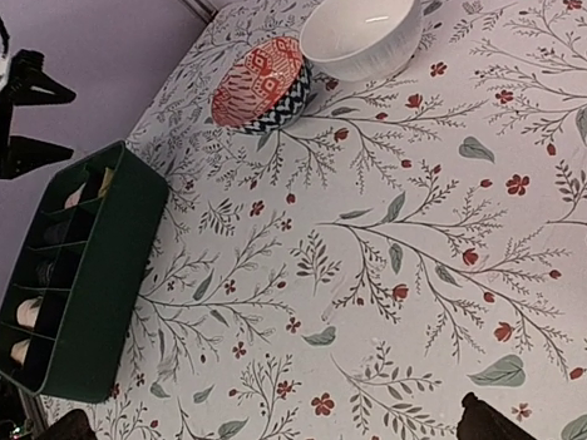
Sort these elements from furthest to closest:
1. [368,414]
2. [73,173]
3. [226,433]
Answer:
[73,173] → [226,433] → [368,414]

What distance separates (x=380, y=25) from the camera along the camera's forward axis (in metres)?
0.382

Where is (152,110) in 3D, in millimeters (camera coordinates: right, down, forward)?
(-234, -182, 671)

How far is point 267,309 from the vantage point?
0.344 metres

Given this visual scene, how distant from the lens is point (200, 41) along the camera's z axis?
27.30 inches

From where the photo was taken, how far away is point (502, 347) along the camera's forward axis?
22.7 cm

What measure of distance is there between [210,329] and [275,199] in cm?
13.2

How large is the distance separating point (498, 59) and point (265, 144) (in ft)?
0.810

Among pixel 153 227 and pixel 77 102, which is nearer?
pixel 153 227

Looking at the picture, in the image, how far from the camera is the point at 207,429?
319 millimetres

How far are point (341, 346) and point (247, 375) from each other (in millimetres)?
85

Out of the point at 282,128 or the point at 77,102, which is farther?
the point at 77,102

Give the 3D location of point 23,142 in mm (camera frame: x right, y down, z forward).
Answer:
(-269, -78, 364)

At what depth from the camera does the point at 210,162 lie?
49.4 cm

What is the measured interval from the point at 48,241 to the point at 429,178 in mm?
512

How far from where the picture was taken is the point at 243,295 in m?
0.366

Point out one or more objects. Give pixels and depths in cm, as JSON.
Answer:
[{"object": "white bowl", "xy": [364, 26], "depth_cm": 39.3}, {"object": "patterned bowl", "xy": [260, 84], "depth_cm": 46.2}]

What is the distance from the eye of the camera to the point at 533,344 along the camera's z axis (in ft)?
0.708
